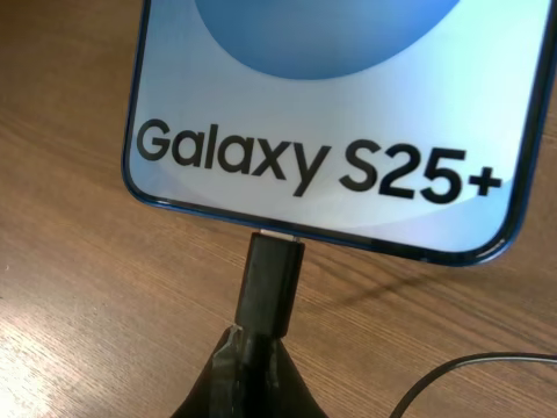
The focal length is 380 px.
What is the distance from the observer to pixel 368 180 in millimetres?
65

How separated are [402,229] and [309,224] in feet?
0.052

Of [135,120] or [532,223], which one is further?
[532,223]

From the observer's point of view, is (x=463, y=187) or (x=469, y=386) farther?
(x=469, y=386)

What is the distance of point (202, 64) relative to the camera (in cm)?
7.5

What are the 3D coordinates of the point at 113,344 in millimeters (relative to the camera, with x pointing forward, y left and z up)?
(325, 147, -120)

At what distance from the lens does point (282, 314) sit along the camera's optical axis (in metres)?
0.082

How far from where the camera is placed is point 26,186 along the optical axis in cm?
41.0

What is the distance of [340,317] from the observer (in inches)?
11.79

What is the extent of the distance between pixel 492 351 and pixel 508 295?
42 millimetres

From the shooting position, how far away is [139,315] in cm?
33.0

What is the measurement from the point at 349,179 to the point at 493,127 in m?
0.023

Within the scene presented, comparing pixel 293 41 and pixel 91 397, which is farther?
pixel 91 397

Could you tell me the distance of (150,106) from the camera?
0.078m

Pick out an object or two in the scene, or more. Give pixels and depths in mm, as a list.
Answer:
- phone (330, 105): 67 mm
- charger connector (272, 279): 82 mm

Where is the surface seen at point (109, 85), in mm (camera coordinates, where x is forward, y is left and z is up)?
(441, 204, 149)

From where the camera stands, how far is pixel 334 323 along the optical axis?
29.9cm
